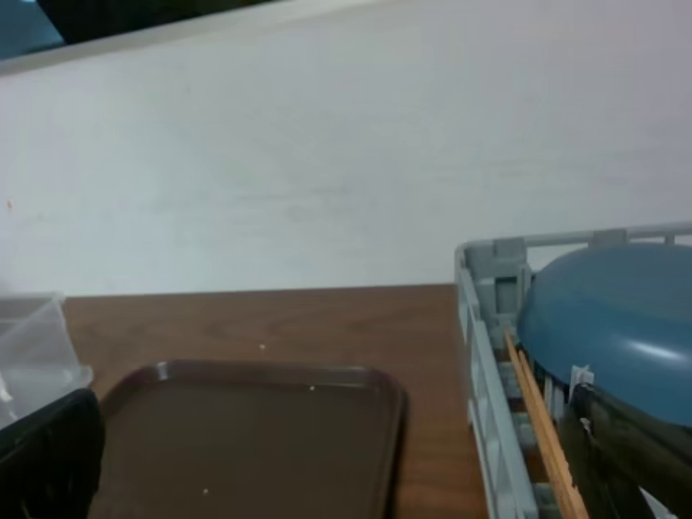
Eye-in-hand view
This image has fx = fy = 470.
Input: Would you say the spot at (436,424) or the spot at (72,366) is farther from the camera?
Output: The spot at (72,366)
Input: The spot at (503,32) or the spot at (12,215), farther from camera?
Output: The spot at (12,215)
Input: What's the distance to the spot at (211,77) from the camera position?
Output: 58.5 cm
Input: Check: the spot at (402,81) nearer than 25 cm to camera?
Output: No
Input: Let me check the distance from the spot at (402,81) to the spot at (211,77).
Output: 24.1 cm
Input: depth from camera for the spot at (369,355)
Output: 49.7 cm
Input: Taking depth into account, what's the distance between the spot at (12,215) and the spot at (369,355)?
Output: 62.7 cm
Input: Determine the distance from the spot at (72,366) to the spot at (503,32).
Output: 60.3 cm
